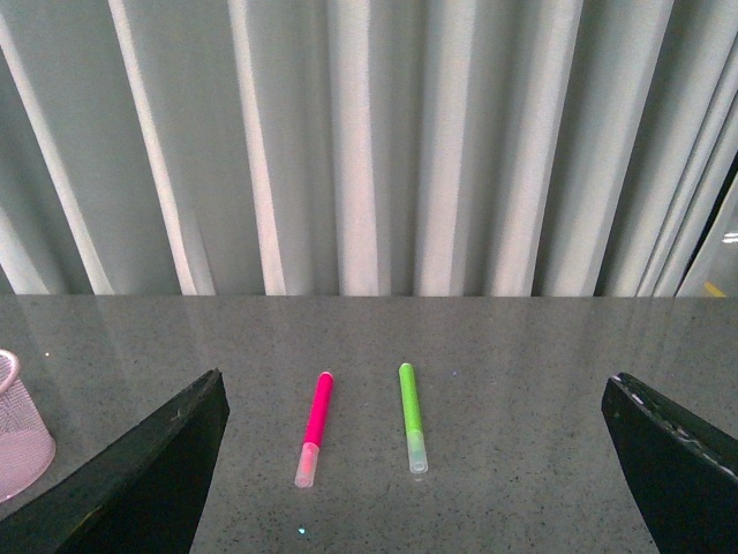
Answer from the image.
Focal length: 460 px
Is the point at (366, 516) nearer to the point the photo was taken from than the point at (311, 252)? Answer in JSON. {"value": true}
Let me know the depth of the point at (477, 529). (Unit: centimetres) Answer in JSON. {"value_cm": 35.7}
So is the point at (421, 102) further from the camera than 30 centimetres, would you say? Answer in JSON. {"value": true}
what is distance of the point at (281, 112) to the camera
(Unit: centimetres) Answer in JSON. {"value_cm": 55.3}
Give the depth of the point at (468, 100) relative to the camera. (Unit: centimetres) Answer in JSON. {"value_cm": 52.4}
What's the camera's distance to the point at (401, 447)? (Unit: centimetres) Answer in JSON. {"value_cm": 42.9}
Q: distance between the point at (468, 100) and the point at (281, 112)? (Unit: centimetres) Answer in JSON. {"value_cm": 22.1}
